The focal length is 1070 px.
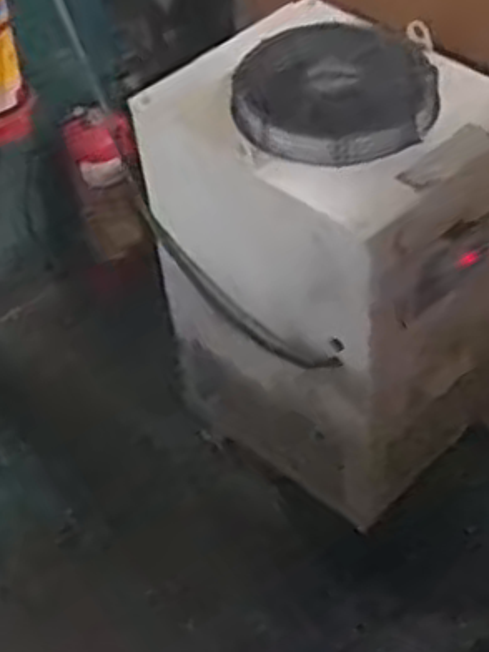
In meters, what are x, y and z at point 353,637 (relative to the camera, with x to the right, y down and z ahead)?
(0.169, 0.485, 1.623)

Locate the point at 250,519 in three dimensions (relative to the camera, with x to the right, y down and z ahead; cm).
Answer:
(1.0, 31.5, 172.0)

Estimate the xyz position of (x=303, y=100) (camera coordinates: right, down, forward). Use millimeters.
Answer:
(78, -293, 1410)

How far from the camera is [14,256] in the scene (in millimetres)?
2078

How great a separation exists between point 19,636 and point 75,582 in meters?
0.12

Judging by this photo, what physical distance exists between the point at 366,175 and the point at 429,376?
1.042 ft

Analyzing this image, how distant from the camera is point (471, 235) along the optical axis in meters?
1.46

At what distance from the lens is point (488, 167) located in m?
1.41

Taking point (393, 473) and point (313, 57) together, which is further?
point (393, 473)

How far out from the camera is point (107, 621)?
1695 mm

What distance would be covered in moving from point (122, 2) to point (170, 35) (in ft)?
0.38

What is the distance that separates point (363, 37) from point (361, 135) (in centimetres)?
13.5

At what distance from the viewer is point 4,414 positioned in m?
2.13

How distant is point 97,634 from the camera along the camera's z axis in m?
1.69

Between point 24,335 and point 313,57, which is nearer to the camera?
point 313,57

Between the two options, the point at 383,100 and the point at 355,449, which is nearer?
the point at 383,100

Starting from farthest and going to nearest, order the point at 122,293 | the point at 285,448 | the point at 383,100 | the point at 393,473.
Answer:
the point at 122,293, the point at 285,448, the point at 393,473, the point at 383,100

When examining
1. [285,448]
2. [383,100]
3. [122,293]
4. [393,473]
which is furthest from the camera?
[122,293]

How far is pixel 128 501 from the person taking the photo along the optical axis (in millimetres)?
1777

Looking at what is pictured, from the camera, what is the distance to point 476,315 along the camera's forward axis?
1.53 metres

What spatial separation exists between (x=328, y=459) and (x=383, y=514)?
13.0 cm

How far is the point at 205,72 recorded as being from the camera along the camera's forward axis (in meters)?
1.43

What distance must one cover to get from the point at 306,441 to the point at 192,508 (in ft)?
0.73
